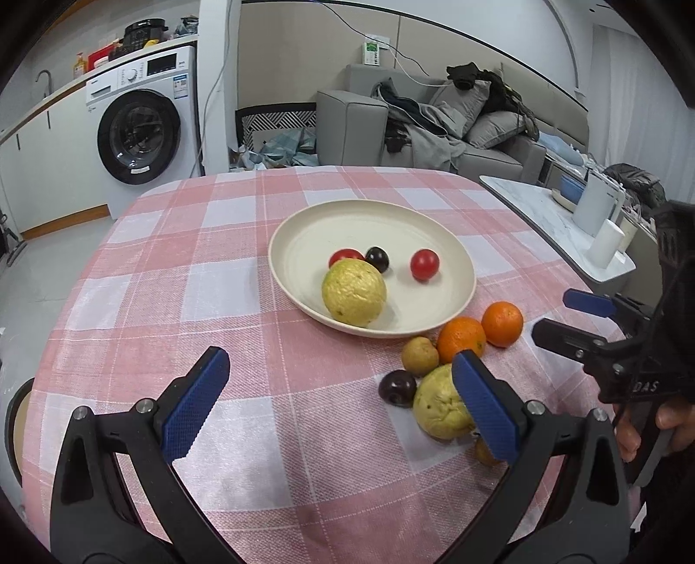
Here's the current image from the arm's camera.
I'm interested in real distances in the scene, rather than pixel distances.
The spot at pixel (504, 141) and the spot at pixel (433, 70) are 0.702m apart.
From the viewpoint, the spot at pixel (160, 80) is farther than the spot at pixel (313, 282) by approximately 0.492m.
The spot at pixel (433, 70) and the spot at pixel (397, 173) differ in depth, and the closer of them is the spot at pixel (397, 173).
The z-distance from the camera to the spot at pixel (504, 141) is 1.357m.
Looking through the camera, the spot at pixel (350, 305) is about 0.178m away.
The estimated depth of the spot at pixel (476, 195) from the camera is 0.456m.
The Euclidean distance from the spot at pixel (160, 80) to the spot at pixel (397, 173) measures 1.131m.
